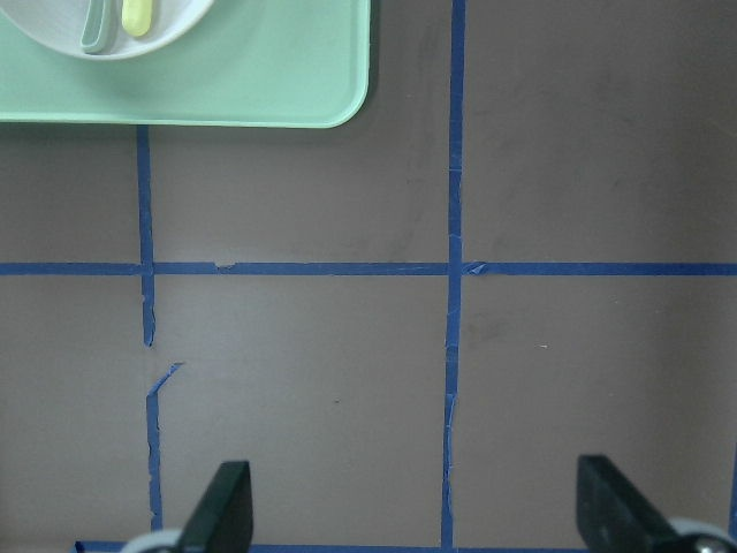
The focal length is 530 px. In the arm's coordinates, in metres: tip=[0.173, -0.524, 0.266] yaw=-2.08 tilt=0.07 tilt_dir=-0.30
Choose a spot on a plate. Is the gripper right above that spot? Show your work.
Plate: pixel (52, 22)
Going straight down, the gripper lands at: (394, 337)
Offset right in the picture ~ -0.252 m
Offset up in the picture ~ 0.248 m
Picture right, in the arm's axes = (cos(yaw), sin(yaw)) = (cos(-2.08), sin(-2.08)) = (-0.487, -0.873)
Picture up, in the arm's axes = (-sin(yaw), cos(yaw)) = (0.873, -0.487)
Move = offset right * picture right + offset up * picture up = -0.252 * (-0.487, -0.873) + 0.248 * (0.873, -0.487) = (0.339, 0.099) m
New position = tip + move = (0.173, -0.524) + (0.339, 0.099) = (0.512, -0.425) m
Length of the move = sqrt(0.339**2 + 0.099**2) = 0.353 m
Lined up (within 0.02 m)? 0.353 >= 0.02, so no
